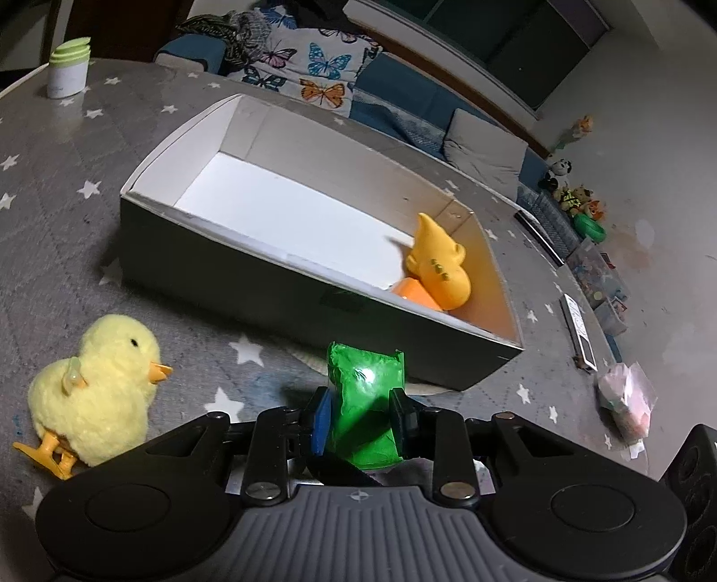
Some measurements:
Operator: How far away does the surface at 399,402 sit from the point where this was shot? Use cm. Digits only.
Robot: 13.0
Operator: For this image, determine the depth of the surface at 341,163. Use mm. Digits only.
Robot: 304
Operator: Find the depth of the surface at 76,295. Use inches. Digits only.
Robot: 6.0
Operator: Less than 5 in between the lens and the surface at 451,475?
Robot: Yes.
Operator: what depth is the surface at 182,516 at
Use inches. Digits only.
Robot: 1.9
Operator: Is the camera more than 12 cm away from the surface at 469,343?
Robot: Yes.
